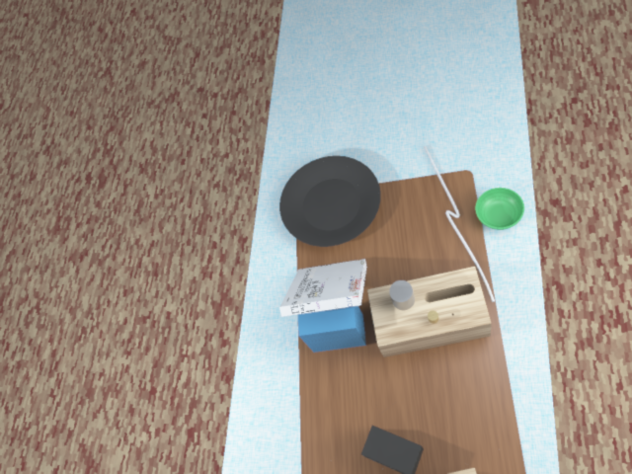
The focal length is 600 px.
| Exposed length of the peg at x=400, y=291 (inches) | 2 inches |
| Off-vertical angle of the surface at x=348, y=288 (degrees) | 41° |
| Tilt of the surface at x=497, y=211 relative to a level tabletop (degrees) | 0° |
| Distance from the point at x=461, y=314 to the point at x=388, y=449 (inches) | 10 inches |
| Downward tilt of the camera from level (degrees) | 61° |
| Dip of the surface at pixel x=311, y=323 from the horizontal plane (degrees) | 0° |
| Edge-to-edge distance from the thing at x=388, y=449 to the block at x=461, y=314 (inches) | 5 inches |
